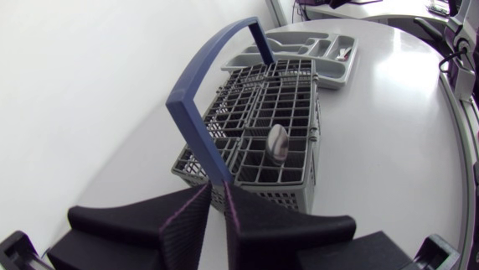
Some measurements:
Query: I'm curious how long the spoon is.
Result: 3.4 centimetres
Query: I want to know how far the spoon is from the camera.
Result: 15.4 centimetres
